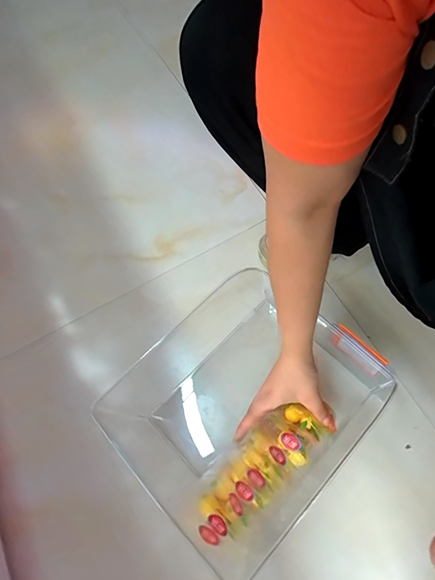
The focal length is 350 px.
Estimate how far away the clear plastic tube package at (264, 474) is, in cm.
41.9
